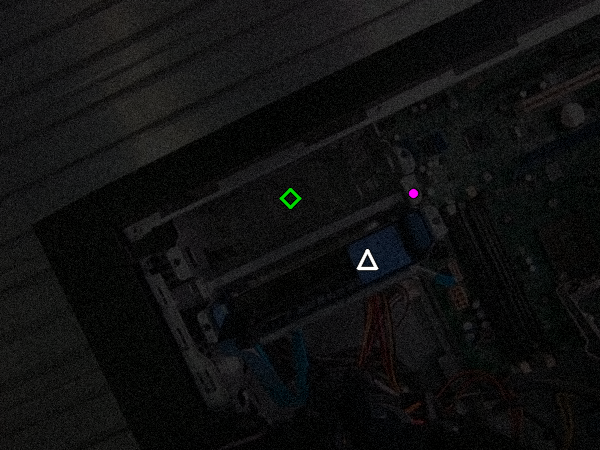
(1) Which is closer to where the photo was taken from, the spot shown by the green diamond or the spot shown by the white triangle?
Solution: the spot shown by the white triangle
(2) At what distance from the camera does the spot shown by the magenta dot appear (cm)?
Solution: around 19.7 centimetres
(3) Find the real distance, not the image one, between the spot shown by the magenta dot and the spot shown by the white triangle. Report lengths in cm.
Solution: around 4.0 centimetres
